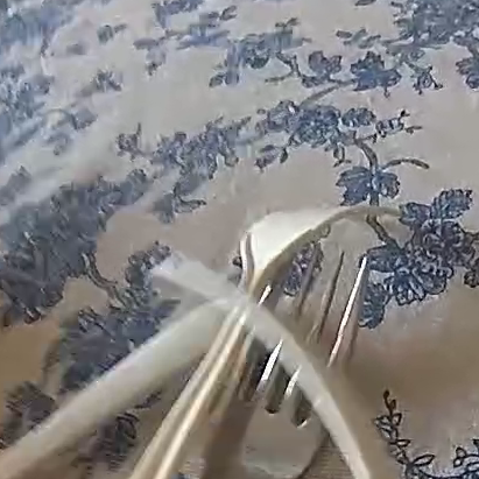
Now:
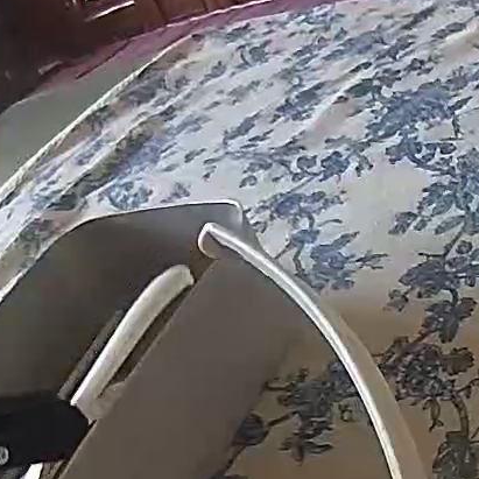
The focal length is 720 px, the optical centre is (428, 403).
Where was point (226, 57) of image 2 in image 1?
out of view
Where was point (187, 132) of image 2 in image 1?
out of view
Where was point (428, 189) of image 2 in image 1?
out of view
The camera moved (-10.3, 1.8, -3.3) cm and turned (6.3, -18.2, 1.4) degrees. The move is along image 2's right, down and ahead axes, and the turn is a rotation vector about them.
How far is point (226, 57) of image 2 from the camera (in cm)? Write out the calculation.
In image 1: out of view, so can't triangulate
Depth: about 60.5 cm
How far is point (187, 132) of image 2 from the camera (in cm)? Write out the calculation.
In image 1: out of view, so can't triangulate
Depth: about 49.4 cm
